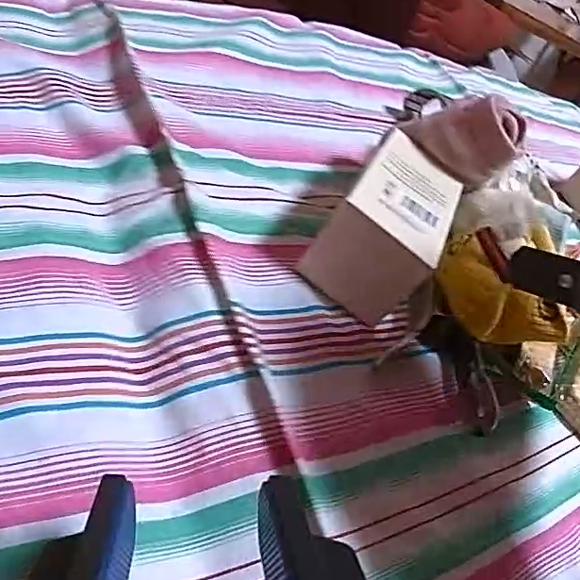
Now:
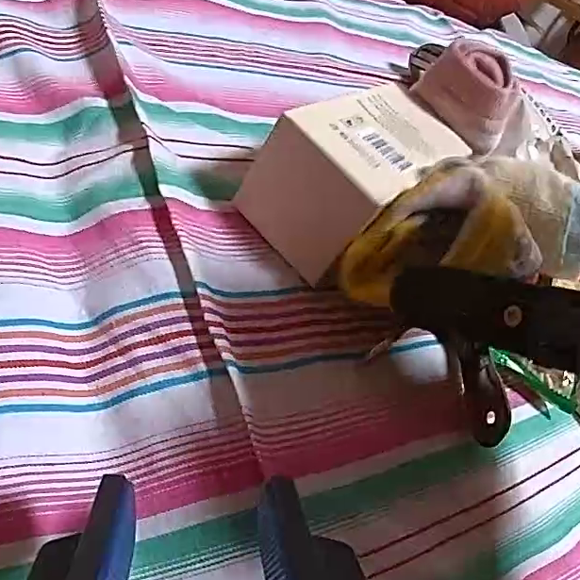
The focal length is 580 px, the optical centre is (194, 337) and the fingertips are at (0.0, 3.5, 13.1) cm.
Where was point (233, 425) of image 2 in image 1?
[267, 416]
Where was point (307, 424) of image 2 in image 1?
[330, 416]
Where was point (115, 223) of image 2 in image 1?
[161, 254]
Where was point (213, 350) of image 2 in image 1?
[248, 357]
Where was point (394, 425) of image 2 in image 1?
[402, 416]
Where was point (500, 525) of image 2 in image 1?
[496, 499]
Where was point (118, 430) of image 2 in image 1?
[172, 422]
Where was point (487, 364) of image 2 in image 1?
[475, 368]
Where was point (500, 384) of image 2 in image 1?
[488, 385]
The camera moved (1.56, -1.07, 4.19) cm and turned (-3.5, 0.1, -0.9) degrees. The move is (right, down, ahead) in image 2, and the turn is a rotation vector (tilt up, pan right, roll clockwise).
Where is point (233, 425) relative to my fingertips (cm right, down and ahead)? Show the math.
Same point in image 1: (267, 416)
Lens distortion: small
With the camera's turn undone = (267, 416) rotated by (3.5, -0.1, 0.9) degrees = (265, 381)
Shift in y = 381 - 425 = -44 px
Pixels from centre = 381 - 337 = 44 px
Depth = (focal length * move down - pixels from centre * move ahead) / shift = (580 * (-1.07) - 44 * 4.19) / (-44) = (-620.6 - 184.36) / (-44) = -804.96 / (-44) = 18.3 cm
Right of the camera = (x - centre x) * depth / focal length = (233 - 194) * 18.3 / 580 = 1.2 cm
Down from the camera = (y - centre y) * depth / focal length = (425 - 337) * 18.3 / 580 = 2.8 cm
Offset = (right, down, depth) - fingertips = (1.2, 2.8, 18.3) - (0.0, 3.5, 13.1) = (1.2, -0.7, 5.2) cm
Between the fingers? no
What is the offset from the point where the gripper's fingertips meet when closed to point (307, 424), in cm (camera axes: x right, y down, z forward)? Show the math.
Same point in image 1: (330, 416)
Lens distortion: small
With the camera's turn undone = (330, 416) rotated by (3.5, -0.1, 0.9) degrees = (327, 382)
Shift in y = 382 - 424 = -42 px
Pixels from centre = 382 - 337 = 45 px
Depth = (focal length * move down - pixels from centre * move ahead) / shift = (580 * (-1.07) - 45 * 4.19) / (-42) = (-620.6 - 188.55) / (-42) = -809.15 / (-42) = 19.3 cm
Right of the camera = (x - centre x) * depth / focal length = (307 - 194) * 19.3 / 580 = 3.8 cm
Down from the camera = (y - centre y) * depth / focal length = (424 - 337) * 19.3 / 580 = 2.9 cm
Offset = (right, down, depth) - fingertips = (3.8, 2.9, 19.3) - (0.0, 3.5, 13.1) = (3.8, -0.6, 6.2) cm
Between the fingers? no
